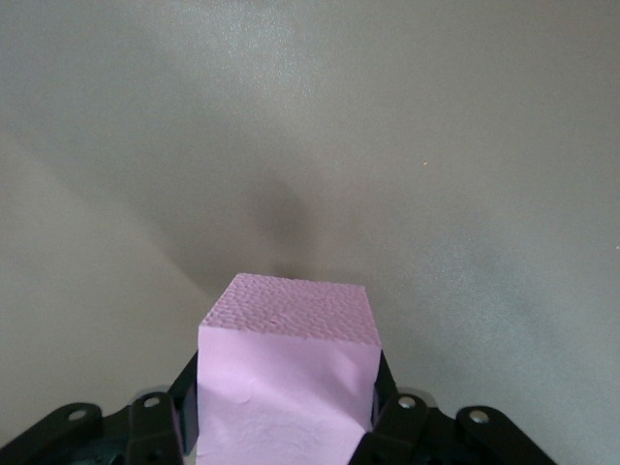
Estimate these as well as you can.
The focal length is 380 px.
Query: What's the z-distance of the spot at (327, 131) from the camera? Roughly is fine. Write numbers in words.
Result: twenty-two centimetres
Query: The spot at (410, 247) further away than the spot at (273, 332)? Answer yes or no.
Result: yes
Query: What's the depth to the spot at (289, 387)? Roughly is fine. Write numbers in words.
Result: thirteen centimetres
Query: Depth reading at the spot at (489, 195)? Roughly is fine. Write numbers in words.
Result: twenty-two centimetres
Query: Let me know the depth of the spot at (195, 339). Roughly is fine. Write numbers in words.
Result: twenty-five centimetres
Query: Compute the depth of the spot at (77, 313) in camera coordinates. Roughly is fine. Write numbers in words.
Result: twenty-five centimetres
Query: what's the real distance the spot at (327, 131) to the spot at (289, 387)
Roughly is fine. Write numbers in words.
Result: fourteen centimetres
